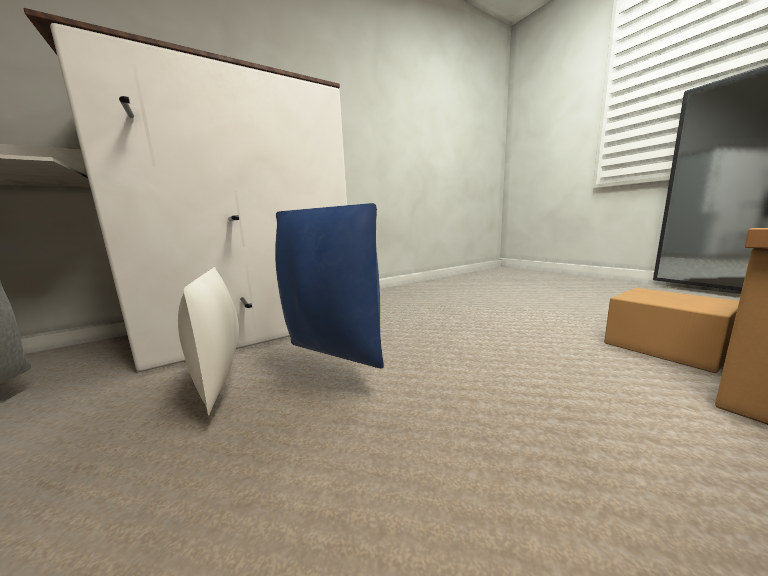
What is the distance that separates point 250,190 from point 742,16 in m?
3.19

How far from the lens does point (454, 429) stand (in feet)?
2.69

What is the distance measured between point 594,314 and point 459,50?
2719 millimetres

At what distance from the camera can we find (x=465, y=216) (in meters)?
3.18

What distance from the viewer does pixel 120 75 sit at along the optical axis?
1.06 meters

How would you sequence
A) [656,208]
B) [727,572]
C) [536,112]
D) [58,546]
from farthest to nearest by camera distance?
[536,112] → [656,208] → [58,546] → [727,572]

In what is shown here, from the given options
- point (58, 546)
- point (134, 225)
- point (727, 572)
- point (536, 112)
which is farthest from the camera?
point (536, 112)

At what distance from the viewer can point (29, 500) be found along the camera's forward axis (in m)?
0.65

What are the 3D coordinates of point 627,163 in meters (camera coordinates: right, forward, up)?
(2.044, 2.413, 1.045)

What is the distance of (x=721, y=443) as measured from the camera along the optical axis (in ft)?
2.40

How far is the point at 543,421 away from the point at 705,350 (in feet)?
2.50

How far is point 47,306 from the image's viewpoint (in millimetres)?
1552

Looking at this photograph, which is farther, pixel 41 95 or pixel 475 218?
pixel 475 218

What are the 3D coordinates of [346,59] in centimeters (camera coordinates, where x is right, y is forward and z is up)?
(-28.8, 220.4, 175.2)

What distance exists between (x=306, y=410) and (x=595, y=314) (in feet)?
5.66

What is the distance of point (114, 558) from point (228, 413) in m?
0.41

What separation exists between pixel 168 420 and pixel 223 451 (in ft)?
0.94

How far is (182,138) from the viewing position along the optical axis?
1181 millimetres

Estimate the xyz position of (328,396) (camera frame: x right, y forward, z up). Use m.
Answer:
(-0.194, 1.004, -0.379)

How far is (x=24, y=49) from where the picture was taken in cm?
137.4

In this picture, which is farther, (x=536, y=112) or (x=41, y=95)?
(x=536, y=112)

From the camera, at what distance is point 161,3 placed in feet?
5.26
